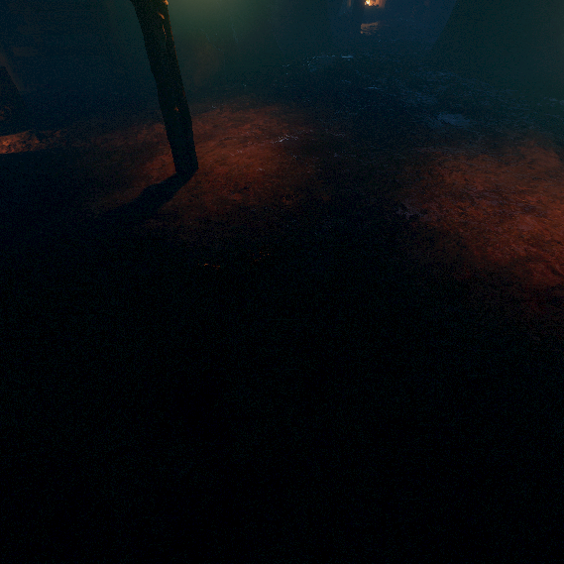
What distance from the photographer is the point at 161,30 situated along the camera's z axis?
4.90m

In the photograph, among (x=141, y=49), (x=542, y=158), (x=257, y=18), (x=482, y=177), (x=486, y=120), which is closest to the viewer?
(x=482, y=177)

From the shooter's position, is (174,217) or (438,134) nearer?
(174,217)

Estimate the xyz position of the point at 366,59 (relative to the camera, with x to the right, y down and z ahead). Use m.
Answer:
(3.35, -8.92, 12.32)

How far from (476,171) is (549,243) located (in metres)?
2.29

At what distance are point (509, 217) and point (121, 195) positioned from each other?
772cm

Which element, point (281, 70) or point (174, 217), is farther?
point (281, 70)

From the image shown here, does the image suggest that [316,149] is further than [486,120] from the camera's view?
No

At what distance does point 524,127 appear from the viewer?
27.9 feet

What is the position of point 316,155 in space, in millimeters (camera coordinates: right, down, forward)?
(823, -3077, 7484)

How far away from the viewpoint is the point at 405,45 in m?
14.0

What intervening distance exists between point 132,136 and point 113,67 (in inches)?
142

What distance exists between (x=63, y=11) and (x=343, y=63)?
9221 millimetres

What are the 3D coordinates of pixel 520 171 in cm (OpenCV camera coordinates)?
(545, -255, 726)

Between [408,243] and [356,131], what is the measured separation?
4294mm

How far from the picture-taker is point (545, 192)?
6.66 meters

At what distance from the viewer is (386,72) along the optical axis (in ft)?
38.2

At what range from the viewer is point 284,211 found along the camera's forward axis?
20.2ft

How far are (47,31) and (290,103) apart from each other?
24.4 ft

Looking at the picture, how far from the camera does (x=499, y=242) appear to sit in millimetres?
5669

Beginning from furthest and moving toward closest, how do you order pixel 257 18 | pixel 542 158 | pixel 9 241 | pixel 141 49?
pixel 257 18 > pixel 141 49 > pixel 542 158 > pixel 9 241

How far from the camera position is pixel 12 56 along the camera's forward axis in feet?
30.0

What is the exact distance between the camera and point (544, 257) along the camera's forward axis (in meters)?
5.47
